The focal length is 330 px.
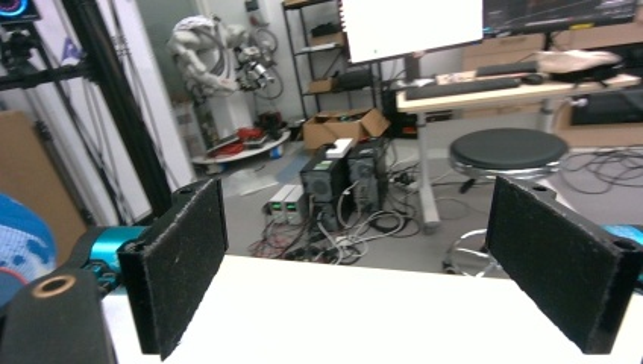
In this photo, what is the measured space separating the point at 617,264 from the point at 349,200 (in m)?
1.771

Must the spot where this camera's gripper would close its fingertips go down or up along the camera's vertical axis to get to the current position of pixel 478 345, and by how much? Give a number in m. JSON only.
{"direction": "down", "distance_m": 0.164}

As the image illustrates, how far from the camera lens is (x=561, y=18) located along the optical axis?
5.239 feet

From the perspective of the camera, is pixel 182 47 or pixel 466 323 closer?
pixel 466 323

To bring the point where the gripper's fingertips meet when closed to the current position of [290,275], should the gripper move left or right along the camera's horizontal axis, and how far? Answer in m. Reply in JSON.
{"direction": "left", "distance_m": 0.056}

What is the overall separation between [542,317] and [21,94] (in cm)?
217.9

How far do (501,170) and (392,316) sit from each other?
663 mm

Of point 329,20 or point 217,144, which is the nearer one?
point 217,144

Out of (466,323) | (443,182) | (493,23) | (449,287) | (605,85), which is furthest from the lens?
(443,182)

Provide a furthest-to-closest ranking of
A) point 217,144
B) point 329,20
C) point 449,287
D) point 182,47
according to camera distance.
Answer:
point 329,20, point 217,144, point 182,47, point 449,287

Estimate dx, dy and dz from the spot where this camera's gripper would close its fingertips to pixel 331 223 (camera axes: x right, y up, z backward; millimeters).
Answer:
(43, -220, -1651)

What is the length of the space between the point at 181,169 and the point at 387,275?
2222mm

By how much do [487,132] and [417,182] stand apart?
0.994m

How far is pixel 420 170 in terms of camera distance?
185.2 cm

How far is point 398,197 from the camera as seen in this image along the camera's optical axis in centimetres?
200.2

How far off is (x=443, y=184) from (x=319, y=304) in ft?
5.892

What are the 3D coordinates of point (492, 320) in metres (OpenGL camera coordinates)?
(0.190, -0.155, -0.365)

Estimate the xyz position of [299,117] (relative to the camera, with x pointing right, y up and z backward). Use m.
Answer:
(-0.241, 0.695, -3.605)

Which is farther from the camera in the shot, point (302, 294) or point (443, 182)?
point (443, 182)

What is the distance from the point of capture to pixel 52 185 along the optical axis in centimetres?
166.4

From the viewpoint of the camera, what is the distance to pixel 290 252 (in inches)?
65.81

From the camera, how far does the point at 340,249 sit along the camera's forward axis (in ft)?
5.257

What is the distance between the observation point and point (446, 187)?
78.98 inches

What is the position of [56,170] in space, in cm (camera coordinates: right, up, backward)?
(-136.8, 5.5, -169.0)

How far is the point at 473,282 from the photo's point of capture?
0.423m

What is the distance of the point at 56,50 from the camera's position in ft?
5.407

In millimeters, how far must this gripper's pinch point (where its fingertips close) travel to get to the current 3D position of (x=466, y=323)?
333
